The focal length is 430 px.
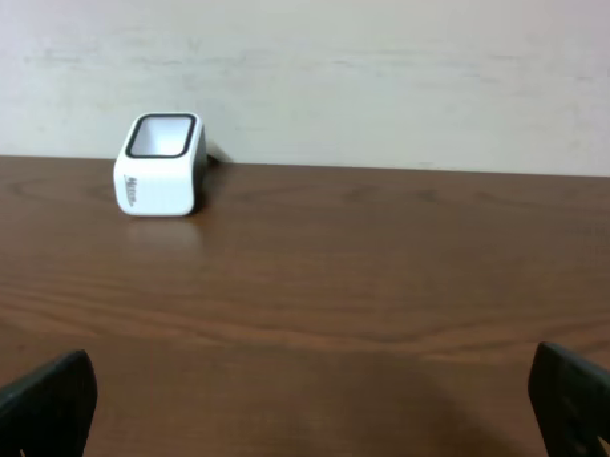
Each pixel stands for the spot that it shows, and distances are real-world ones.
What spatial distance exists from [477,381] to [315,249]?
194mm

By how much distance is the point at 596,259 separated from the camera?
40.5cm

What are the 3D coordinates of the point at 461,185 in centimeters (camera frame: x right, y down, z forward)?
(19.8, -5.5, 54.4)

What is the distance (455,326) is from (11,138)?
0.657 metres

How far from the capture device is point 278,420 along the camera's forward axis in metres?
0.263

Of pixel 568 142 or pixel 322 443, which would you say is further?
pixel 568 142

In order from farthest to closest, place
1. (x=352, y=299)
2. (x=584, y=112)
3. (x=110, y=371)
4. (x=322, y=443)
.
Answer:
(x=584, y=112), (x=352, y=299), (x=110, y=371), (x=322, y=443)

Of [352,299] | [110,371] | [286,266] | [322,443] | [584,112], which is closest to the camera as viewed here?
[322,443]

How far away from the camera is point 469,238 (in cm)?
44.0

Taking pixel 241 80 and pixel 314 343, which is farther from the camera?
pixel 241 80

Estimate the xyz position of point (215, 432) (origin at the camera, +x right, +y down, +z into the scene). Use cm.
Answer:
(-5.3, 12.2, 25.7)

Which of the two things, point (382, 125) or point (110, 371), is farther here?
point (382, 125)

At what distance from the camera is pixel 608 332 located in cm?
32.3

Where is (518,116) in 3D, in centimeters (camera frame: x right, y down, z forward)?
(26.9, -14.1, 53.8)

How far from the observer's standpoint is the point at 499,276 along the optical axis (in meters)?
0.384

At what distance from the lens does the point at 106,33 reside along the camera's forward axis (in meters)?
0.542

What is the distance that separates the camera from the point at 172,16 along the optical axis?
1.720ft

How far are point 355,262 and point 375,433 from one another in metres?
0.176

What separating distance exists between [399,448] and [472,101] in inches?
17.07

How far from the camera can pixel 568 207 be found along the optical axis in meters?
0.494

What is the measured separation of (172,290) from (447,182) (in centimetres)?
36.5

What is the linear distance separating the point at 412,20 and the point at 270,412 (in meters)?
0.448

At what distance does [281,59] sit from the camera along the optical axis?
1.757 ft
